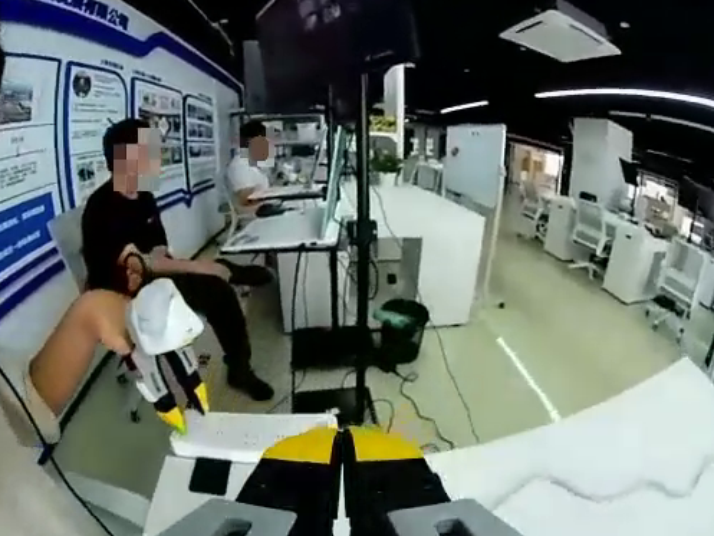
**Question:** Give the depth of pixel (546, 171) relative to the camera. Don't use digits.
**Answer:** fourteen feet

**Question:** the depth at pixel (454, 173)? Don't use digits.
**Answer:** eight feet

**Question:** Depth estimate for pixel (480, 470), please. Don't use digits.
**Answer:** one foot

**Question:** When you look at this picture and think about how far things are from the camera, which would you say is nearer, pixel (148, 447) or pixel (351, 316)?
**Answer:** pixel (148, 447)

**Question:** Estimate the true distance between pixel (460, 242) and pixel (480, 470). Don't use digits.
**Answer:** five feet

**Question:** Looking at this photo, what's the depth of pixel (520, 338)? Don't use digits.
**Answer:** six feet

**Question:** Say the depth of pixel (460, 242). Don't use digits.
**Answer:** six feet

